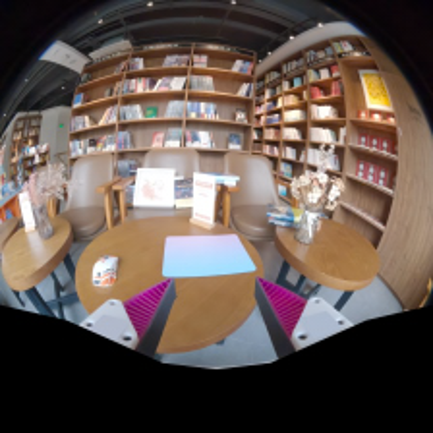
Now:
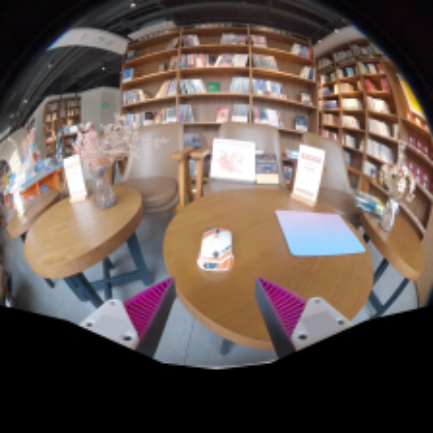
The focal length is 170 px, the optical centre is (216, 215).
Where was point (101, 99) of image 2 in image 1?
[58, 119]
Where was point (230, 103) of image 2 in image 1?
[166, 127]
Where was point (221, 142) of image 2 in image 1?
[144, 171]
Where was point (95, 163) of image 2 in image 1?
[36, 202]
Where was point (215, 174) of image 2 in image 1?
[138, 203]
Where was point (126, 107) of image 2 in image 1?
[73, 134]
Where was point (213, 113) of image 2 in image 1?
[149, 138]
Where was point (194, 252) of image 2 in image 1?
[90, 273]
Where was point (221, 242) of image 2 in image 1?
[104, 266]
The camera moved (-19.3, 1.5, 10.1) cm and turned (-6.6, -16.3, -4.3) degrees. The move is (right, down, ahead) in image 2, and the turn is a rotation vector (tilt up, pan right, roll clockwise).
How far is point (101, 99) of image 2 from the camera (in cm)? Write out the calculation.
Same point in image 1: (58, 119)
Lens distortion: too large to triangulate
Depth ≈ 377.5 cm
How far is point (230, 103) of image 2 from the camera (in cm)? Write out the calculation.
Same point in image 1: (166, 127)
Lens distortion: too large to triangulate
Depth ≈ 181.2 cm
